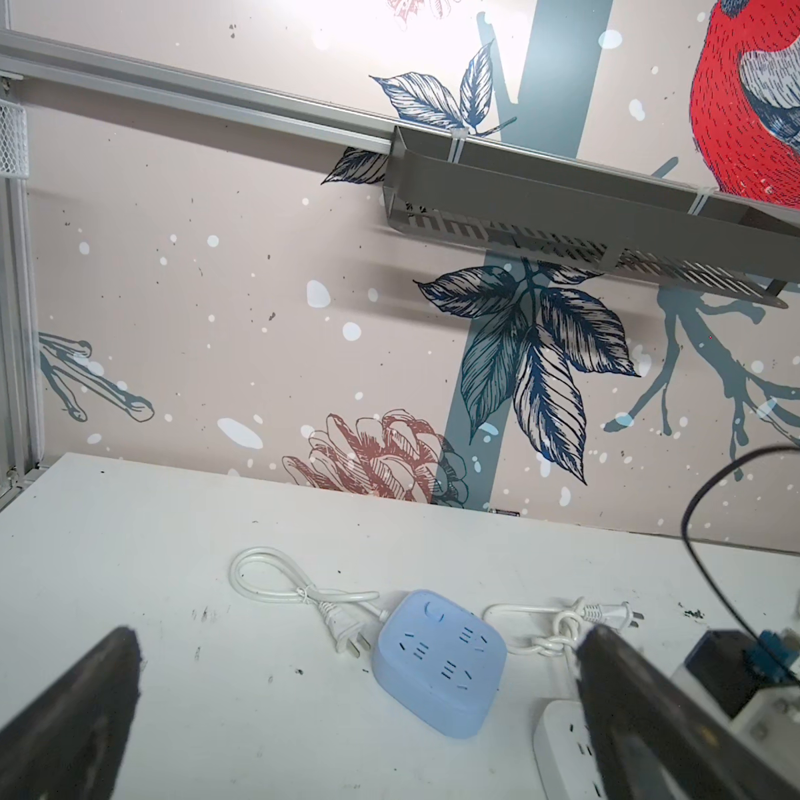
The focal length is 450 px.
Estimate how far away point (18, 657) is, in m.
0.339
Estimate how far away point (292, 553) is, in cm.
49.1
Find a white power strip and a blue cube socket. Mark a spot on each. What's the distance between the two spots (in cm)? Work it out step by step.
White power strip: at (562, 740), depth ≈ 32.5 cm
Blue cube socket: at (437, 654), depth ≈ 37.1 cm
Gap across the image ≈ 8.8 cm
Depth gap = 37.1 - 32.5 = 4.6 cm
Total distance = √(gap across the image² + depth gap²) = √(8.8² + 4.6²) = 9.9 cm
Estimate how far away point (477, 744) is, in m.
0.342
